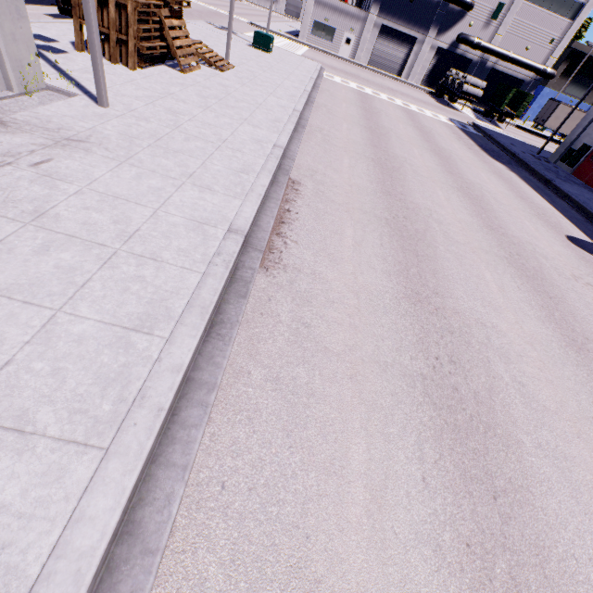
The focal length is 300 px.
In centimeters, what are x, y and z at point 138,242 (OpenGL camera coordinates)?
(-241, 83, -452)

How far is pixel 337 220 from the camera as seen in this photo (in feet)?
24.1

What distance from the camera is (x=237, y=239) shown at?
5207 millimetres

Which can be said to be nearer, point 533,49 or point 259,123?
point 259,123

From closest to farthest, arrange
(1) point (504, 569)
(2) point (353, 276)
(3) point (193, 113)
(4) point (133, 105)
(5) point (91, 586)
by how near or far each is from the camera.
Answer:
(5) point (91, 586)
(1) point (504, 569)
(2) point (353, 276)
(4) point (133, 105)
(3) point (193, 113)

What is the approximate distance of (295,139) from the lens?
10.6 m

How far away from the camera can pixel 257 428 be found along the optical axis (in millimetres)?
3346

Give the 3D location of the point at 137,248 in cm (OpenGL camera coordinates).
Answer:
(-237, 71, -441)

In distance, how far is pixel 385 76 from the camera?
39438 millimetres

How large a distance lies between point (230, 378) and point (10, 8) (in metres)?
9.28

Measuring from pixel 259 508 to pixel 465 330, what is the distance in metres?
4.78

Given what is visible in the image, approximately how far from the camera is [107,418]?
9.11 feet

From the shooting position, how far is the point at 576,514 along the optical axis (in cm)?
368

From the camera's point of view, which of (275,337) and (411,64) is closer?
(275,337)

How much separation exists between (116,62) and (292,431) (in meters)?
13.3

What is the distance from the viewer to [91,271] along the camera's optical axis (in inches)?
154

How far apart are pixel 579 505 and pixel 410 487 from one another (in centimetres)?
240

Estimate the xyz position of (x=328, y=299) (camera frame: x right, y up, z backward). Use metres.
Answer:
(0.56, -0.06, -5.20)

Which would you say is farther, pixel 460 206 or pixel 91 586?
pixel 460 206

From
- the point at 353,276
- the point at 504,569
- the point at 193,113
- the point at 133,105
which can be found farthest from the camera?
the point at 193,113

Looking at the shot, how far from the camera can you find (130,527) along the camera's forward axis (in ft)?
8.02

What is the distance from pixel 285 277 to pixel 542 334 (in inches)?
223

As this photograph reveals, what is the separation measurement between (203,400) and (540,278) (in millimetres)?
9454
